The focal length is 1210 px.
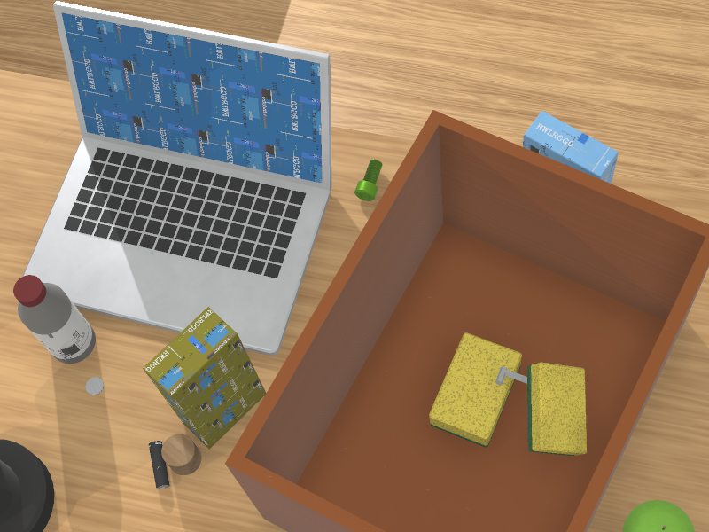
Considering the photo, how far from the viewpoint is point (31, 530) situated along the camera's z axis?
1.242 m

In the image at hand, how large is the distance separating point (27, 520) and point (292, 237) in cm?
42.0

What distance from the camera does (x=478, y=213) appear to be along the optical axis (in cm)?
130.6

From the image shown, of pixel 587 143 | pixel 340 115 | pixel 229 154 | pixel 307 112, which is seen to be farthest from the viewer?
pixel 340 115

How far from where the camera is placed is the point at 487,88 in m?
2.256

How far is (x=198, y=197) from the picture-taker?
1405 mm

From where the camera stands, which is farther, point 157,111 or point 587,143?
point 157,111

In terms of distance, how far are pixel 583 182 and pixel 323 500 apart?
385mm

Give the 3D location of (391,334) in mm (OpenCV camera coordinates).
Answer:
(40, 75, 1325)

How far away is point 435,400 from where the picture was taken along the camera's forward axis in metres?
1.256

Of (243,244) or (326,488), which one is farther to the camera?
(243,244)

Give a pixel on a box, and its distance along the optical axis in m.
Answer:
(206, 377), 1.160 m

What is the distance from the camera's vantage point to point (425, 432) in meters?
1.276

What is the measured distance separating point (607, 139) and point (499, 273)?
0.928 m

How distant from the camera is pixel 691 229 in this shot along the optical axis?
111.0 cm

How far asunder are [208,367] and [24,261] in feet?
1.216

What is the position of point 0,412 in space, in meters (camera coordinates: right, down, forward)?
(-0.391, 0.162, 1.330)

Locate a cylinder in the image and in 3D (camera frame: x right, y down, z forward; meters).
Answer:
(181,454), at (-0.180, 0.196, 1.255)

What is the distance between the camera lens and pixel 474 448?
126.4cm
